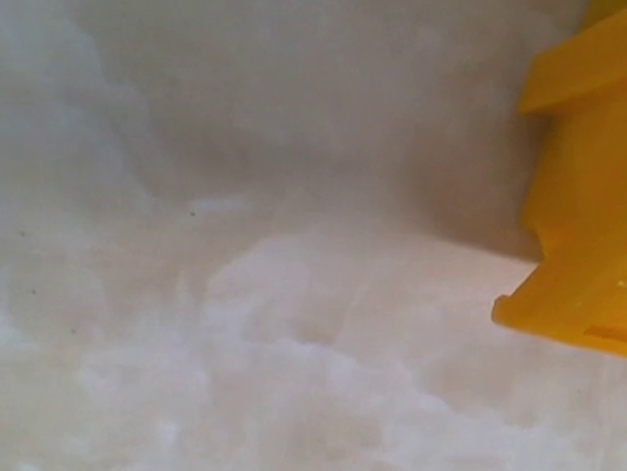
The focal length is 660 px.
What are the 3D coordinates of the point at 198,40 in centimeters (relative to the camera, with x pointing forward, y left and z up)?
(15.4, 2.6, 4.4)

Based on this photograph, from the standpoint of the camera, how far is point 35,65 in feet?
0.488

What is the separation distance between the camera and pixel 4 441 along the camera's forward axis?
5.82 inches

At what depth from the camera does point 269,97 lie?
156 mm

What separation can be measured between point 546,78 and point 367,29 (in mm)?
43

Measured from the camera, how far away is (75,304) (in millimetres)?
150

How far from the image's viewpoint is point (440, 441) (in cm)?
16.3

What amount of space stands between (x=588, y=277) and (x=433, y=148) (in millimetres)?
55

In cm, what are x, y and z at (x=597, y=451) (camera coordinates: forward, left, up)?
(17.0, -7.7, -5.8)

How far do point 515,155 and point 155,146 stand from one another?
0.288 feet

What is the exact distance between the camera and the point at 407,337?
162 mm

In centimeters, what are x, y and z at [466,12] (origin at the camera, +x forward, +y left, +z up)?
(16.3, -3.7, 5.4)

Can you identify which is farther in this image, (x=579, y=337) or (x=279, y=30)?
(x=279, y=30)

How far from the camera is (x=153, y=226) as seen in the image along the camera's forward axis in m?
0.153

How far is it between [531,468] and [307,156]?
100 millimetres

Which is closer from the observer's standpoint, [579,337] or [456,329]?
[579,337]

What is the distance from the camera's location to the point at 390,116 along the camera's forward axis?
161 millimetres

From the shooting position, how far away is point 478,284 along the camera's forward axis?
0.164 meters

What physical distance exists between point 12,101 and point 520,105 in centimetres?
11.9

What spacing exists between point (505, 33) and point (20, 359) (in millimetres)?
139
